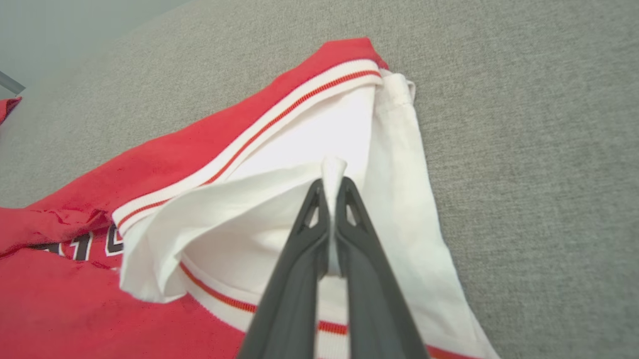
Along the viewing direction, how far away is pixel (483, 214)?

~12.3 cm.

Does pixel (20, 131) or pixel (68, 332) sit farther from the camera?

Pixel (20, 131).

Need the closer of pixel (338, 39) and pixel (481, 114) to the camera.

Pixel (481, 114).

